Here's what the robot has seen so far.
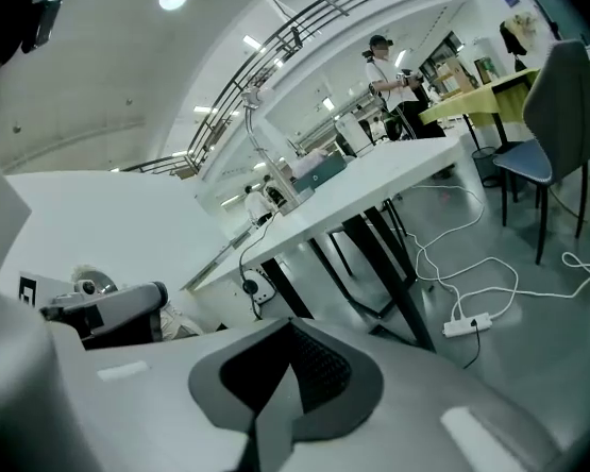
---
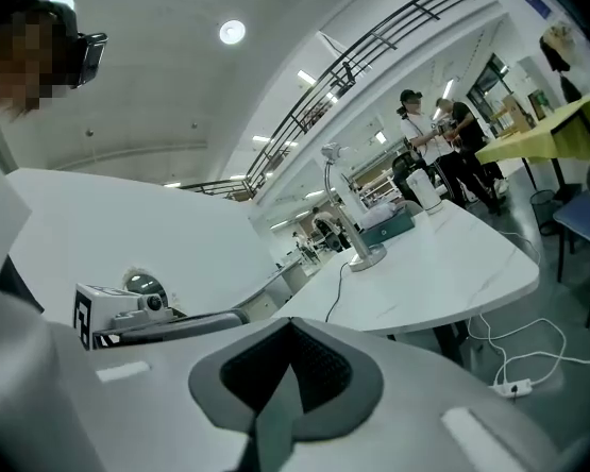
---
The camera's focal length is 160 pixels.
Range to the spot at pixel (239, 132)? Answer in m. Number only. 4.56
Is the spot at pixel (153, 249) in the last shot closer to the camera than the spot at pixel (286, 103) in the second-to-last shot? yes
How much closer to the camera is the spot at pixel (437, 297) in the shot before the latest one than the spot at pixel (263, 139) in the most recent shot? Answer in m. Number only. 5.64
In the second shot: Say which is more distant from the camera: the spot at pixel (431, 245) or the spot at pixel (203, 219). spot at pixel (203, 219)
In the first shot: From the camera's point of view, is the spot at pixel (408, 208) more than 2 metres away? no
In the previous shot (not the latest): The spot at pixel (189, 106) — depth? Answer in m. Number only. 4.13
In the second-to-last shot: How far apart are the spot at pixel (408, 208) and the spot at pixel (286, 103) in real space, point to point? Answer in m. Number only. 3.12
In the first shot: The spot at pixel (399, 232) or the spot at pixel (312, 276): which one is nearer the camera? spot at pixel (399, 232)
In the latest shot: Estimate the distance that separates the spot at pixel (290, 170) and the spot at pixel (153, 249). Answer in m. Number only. 3.23
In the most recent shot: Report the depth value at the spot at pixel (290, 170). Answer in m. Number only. 3.76
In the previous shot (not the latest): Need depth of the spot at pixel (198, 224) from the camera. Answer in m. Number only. 2.04
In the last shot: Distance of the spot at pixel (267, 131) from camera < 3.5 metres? no
